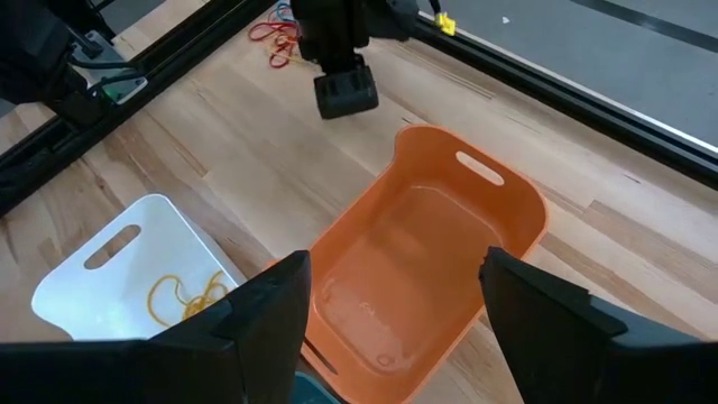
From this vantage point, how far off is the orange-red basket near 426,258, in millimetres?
344 mm
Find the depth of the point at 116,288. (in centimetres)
36.3 cm
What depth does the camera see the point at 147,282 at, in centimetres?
37.5 cm
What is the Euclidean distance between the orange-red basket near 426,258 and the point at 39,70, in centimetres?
45.1 cm
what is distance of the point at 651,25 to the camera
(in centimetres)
152.5 cm
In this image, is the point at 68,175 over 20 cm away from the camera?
Yes
